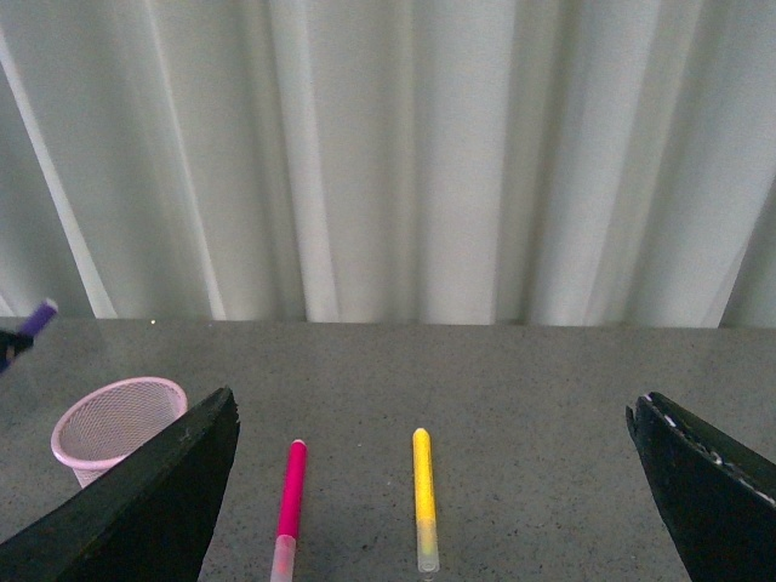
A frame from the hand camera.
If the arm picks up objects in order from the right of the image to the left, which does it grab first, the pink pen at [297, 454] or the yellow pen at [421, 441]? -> The yellow pen.
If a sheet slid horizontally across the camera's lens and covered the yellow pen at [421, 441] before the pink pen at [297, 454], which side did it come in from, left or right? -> Right.
